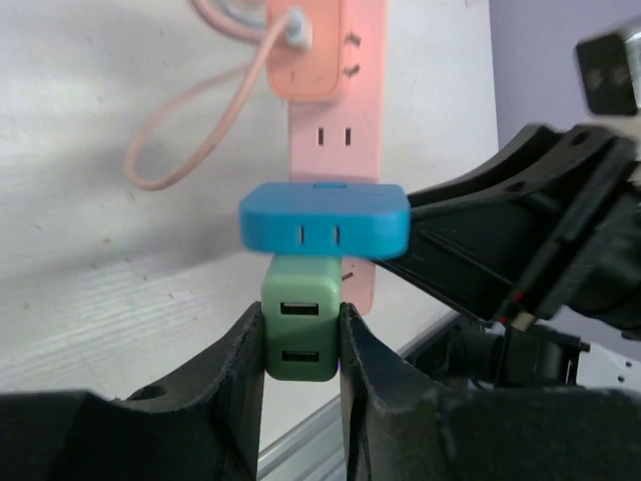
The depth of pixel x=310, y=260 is 13.3cm.
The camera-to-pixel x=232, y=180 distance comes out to 28.2cm.
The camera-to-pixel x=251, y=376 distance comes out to 9.9cm.
